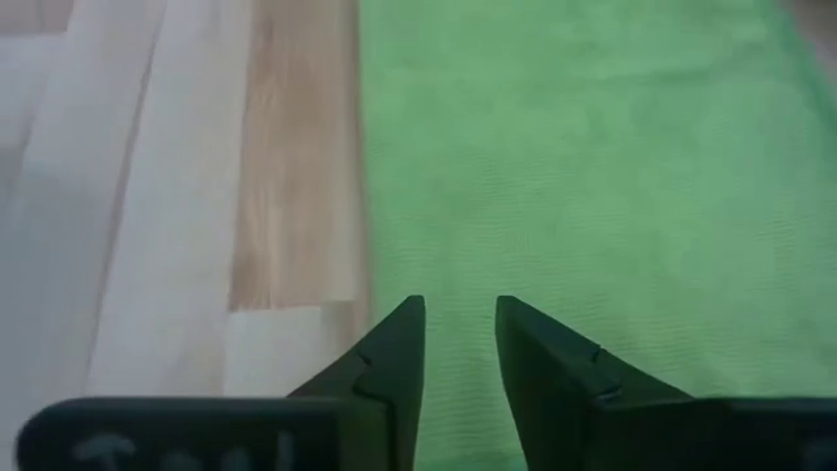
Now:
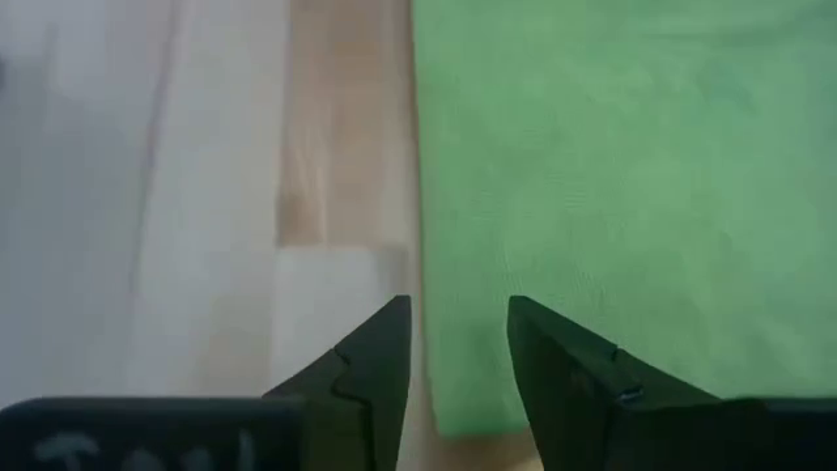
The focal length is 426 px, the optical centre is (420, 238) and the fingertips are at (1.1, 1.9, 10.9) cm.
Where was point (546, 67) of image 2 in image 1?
[487, 116]
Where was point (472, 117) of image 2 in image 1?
[417, 168]
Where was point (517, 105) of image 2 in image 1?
[459, 154]
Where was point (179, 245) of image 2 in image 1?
[136, 314]
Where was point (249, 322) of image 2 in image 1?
[201, 377]
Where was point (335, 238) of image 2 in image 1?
[286, 300]
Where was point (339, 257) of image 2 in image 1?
[288, 317]
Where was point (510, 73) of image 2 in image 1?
[453, 125]
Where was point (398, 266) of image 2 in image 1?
[345, 321]
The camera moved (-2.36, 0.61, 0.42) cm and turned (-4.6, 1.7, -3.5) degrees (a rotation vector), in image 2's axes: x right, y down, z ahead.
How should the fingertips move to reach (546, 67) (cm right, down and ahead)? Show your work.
Match in image 1: (487, 116)
Lens distortion: small
With the camera's turn undone = (487, 116) rotated by (4.6, -1.7, 3.5) degrees = (484, 83)
Disparity in x = 484 − 546 = -62 px
Pixels from centre = 484 − 420 = 64 px
Depth = (focal length × move right − pixels from centre × move ahead) ÷ disparity = (426 × (-2.36) − 64 × 0.42) ÷ (-62) = (-1005.36 − 26.88) ÷ (-62) = -1032.24 ÷ (-62) = 16.6 cm
Right of the camera = (x − centre x) × depth ÷ focal length = (546 − 420) × 16.6 ÷ 426 = 4.9 cm
Down from the camera = (y − centre y) × depth ÷ focal length = (67 − 238) × 16.6 ÷ 426 = -6.7 cm
Offset = (right, down, depth) − fingertips = (4.9, -6.7, 16.6) − (1.1, 1.9, 10.9) = (3.8, -8.6, 5.7) cm
Between the fingers? no
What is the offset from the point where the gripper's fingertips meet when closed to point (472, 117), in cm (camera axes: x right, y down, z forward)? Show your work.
Match in image 1: (417, 168)
Lens distortion: small
With the camera's turn undone = (417, 168) rotated by (4.6, -1.7, 3.5) degrees = (410, 132)
Disparity in x = 410 − 472 = -62 px
Pixels from centre = 410 − 420 = -10 px
Depth = (focal length × move right − pixels from centre × move ahead) ÷ disparity = (426 × (-2.36) − (-10) × 0.42) ÷ (-62) = (-1005.36 − (-4.2)) ÷ (-62) = -1001.16 ÷ (-62) = 16.1 cm
Right of the camera = (x − centre x) × depth ÷ focal length = (472 − 420) × 16.1 ÷ 426 = 2.0 cm
Down from the camera = (y − centre y) × depth ÷ focal length = (117 − 238) × 16.1 ÷ 426 = -4.6 cm
Offset = (right, down, depth) − fingertips = (2.0, -4.6, 16.1) − (1.1, 1.9, 10.9) = (0.9, -6.5, 5.2) cm
Between the fingers? no
